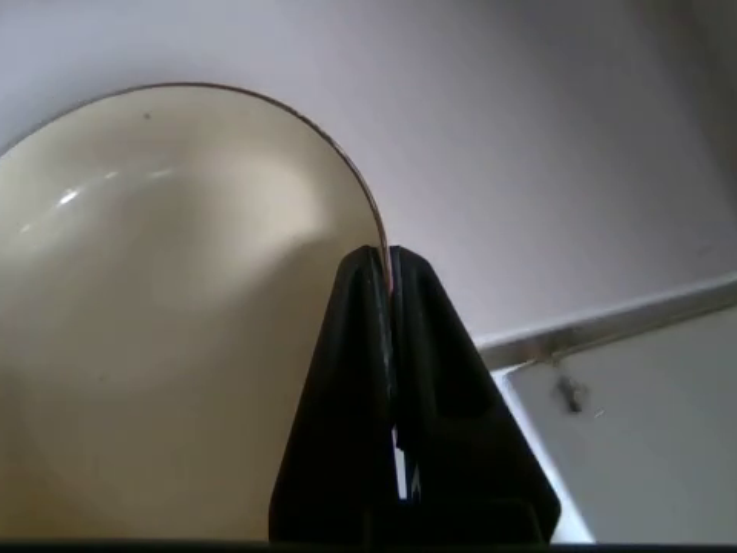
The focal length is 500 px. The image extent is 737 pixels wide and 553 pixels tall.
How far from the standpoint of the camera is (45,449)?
0.450 ft

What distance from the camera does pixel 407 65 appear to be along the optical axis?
0.608ft

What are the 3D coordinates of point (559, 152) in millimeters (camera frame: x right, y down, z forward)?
(65, -42, 176)

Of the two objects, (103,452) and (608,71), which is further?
(608,71)

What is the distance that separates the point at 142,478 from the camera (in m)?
0.137

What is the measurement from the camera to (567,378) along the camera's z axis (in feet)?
1.066

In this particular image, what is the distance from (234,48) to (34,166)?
8.3 cm

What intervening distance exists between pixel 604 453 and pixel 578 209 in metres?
0.208

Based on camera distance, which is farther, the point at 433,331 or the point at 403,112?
the point at 403,112

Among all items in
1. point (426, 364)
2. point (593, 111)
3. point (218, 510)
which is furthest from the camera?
point (593, 111)

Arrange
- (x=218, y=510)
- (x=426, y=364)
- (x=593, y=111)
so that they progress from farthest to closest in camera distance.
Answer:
(x=593, y=111), (x=218, y=510), (x=426, y=364)

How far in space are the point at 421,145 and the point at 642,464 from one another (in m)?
0.221

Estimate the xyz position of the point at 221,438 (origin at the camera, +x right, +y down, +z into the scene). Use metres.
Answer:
(-0.041, 0.045, 0.139)

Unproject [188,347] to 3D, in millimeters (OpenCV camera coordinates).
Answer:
(-53, 21, 147)

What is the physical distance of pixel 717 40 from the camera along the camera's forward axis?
0.562ft

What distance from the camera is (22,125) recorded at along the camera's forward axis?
178 mm

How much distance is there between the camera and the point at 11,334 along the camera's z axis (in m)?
0.145

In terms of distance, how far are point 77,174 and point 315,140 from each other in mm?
78

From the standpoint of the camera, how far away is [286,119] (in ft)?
0.456

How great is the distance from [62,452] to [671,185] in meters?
0.205

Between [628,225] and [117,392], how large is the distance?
0.168 m

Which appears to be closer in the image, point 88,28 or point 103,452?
point 103,452

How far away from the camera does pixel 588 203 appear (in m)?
0.171
